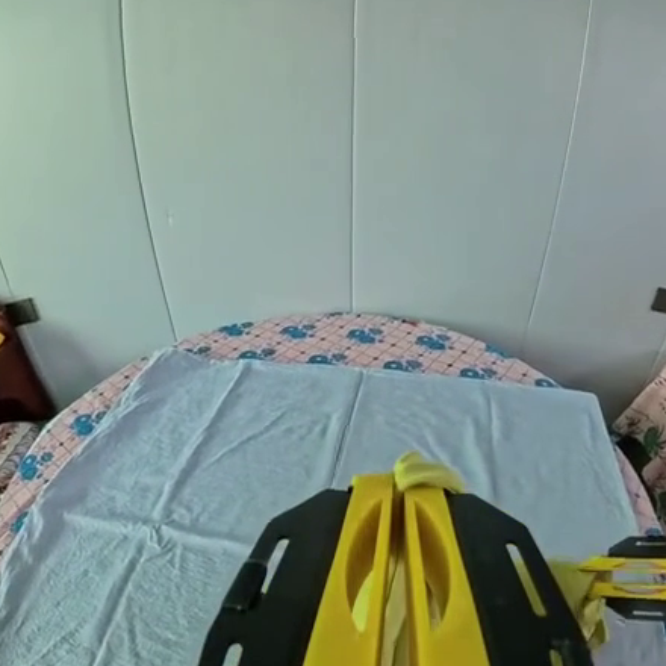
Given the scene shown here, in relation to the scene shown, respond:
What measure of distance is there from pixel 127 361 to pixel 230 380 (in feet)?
2.297

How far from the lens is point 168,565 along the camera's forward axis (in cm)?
66.9

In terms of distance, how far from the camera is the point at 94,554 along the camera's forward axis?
69.1cm

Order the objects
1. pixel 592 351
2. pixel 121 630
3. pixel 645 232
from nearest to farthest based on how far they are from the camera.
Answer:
1. pixel 121 630
2. pixel 645 232
3. pixel 592 351

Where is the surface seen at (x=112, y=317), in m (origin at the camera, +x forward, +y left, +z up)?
(1.550, 0.822, 0.106)

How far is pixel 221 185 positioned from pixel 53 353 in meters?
0.986

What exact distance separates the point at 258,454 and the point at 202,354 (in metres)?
0.502

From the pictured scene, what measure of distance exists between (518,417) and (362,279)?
70.9 cm

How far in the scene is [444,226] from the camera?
4.459 feet

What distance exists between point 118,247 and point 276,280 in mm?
558

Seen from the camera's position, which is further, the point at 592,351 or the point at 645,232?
the point at 592,351

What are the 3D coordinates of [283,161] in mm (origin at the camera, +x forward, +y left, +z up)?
(1289, 152, 522)

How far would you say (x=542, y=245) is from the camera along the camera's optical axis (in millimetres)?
1359

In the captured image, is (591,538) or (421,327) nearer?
(591,538)

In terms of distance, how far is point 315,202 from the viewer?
4.419 ft

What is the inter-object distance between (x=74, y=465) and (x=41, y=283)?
3.010 feet

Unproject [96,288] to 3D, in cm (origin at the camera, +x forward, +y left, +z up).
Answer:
(149.1, 85.5, 21.3)

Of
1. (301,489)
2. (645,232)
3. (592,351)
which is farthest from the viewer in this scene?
(592,351)

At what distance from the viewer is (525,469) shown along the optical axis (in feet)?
2.699

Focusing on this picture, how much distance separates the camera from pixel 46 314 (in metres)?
1.538

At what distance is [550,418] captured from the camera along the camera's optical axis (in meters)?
0.960

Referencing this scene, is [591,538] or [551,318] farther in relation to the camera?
[551,318]

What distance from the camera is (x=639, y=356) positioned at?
1523mm
